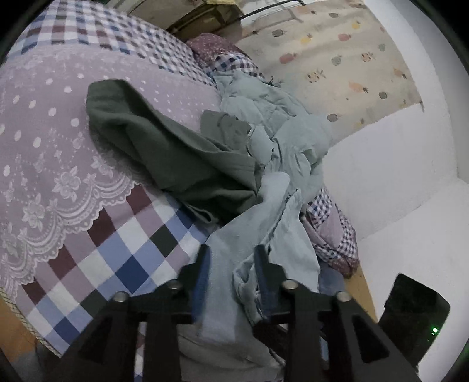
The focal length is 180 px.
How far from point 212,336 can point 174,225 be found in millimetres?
116

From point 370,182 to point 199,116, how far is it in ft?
5.154

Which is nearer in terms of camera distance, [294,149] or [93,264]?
[93,264]

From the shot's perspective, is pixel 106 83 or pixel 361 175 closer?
pixel 106 83

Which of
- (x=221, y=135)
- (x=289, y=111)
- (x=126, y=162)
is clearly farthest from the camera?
(x=289, y=111)

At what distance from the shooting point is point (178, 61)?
0.420 meters

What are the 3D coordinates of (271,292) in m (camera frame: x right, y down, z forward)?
(0.020, 0.043, 0.078)

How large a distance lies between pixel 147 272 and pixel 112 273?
0.032 metres

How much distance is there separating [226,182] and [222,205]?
0.031 metres

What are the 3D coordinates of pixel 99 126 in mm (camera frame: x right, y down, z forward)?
(-105, -61, 106)

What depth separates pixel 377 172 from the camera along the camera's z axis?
1.186 m

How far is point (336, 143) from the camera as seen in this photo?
119.9 cm

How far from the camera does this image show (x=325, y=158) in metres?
1.272

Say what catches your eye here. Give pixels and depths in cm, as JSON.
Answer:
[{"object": "dark green garment", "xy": [176, 152], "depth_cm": 15.2}]

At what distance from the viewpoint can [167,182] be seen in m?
0.170

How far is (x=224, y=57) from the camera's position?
0.632 metres

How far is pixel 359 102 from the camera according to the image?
98.1 centimetres

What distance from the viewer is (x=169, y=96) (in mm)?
283
